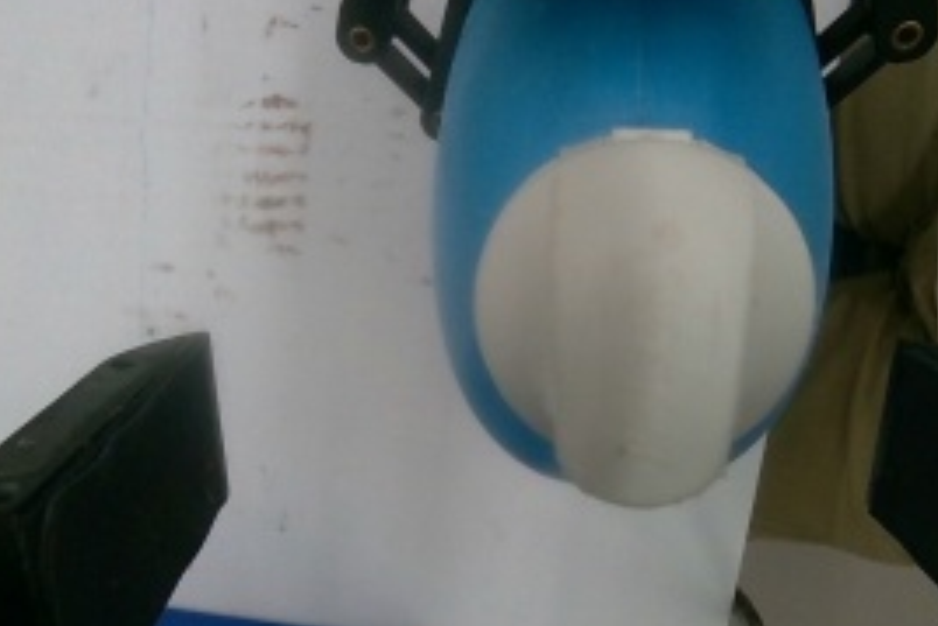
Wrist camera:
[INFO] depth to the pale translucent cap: 7 cm
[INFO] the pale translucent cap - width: 4 cm
